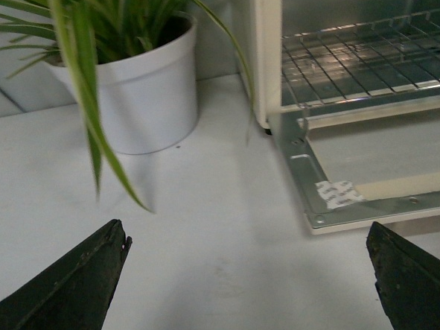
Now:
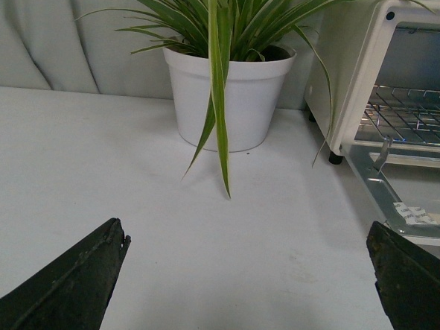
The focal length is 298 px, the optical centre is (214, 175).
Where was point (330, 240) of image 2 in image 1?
[261, 236]
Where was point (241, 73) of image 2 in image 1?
[128, 72]
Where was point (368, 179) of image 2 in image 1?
[292, 157]
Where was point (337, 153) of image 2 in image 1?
[265, 126]
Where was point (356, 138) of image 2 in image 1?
[283, 104]
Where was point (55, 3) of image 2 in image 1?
out of view
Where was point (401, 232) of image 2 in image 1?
[320, 223]
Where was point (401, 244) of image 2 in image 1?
on the gripper
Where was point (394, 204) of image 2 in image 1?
[316, 185]
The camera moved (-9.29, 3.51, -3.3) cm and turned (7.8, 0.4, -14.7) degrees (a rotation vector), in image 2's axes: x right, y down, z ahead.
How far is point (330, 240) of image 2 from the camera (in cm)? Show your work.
In image 1: (261, 236)
Lens distortion: small
Without the rotation = (261, 236) rotated by (-7.8, -0.4, 14.7) degrees = (238, 290)
Shift in x = 238 − 330 = -92 px
Pixels from centre = 238 − 214 = 24 px
Depth = (focal length × move right − pixels from centre × move ahead) / shift = (298 × (-9.29) − 24 × (-3.3)) / (-92) = (-2768.42 − (-79.2)) / (-92) = -2689.22 / (-92) = 29.2 cm
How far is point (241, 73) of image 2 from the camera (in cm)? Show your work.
In image 1: (128, 72)
Lens distortion: small
Without the rotation = (128, 72) rotated by (-7.8, -0.4, 14.7) degrees = (152, 97)
Shift in x = 152 − 241 = -89 px
Pixels from centre = 152 − 214 = -62 px
Depth = (focal length × move right − pixels from centre × move ahead) / shift = (298 × (-9.29) − (-62) × (-3.3)) / (-89) = (-2768.42 − 204.6) / (-89) = -2973.02 / (-89) = 33.4 cm
